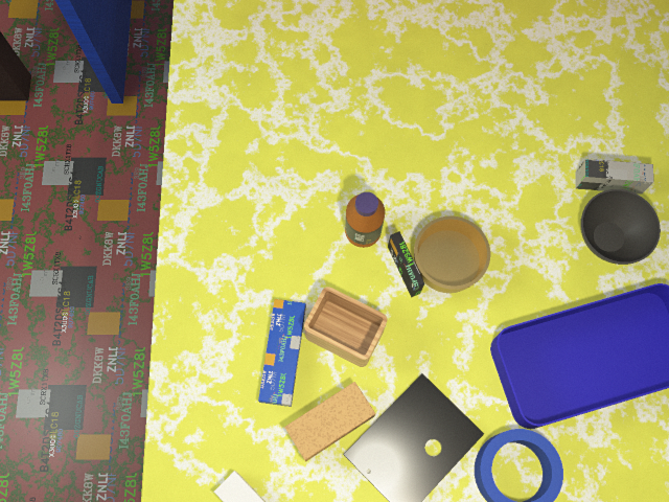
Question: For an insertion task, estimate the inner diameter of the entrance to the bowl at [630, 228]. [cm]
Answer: About 10 centimetres

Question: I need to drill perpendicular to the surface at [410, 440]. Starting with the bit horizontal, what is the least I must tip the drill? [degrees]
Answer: About 90 deg

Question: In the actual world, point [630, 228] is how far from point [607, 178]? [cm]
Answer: About 8 centimetres

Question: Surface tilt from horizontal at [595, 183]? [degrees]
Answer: About 90 deg

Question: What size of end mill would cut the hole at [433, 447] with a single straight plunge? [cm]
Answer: About 2 centimetres

